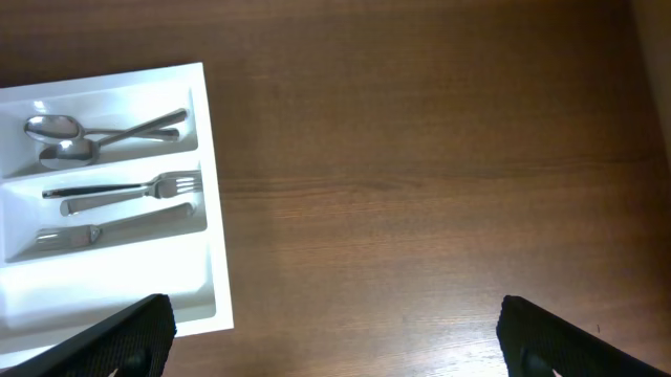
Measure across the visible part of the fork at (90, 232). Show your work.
True span ≈ 20.5 cm
Edges: (35, 243), (192, 214)
Span in pixels = √((192 - 35)² + (243 - 214)²) = 160 px
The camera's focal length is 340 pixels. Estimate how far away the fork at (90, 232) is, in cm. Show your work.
Depth = focal length × true span / span in pixels = 340 × 20.5 / 160 = 43.6 cm
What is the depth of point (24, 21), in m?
0.491
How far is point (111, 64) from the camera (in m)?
0.488
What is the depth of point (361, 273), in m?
0.459
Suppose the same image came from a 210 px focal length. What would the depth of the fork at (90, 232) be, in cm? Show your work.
Depth = focal length × true span / span in pixels = 210 × 20.5 / 160 = 26.9 cm
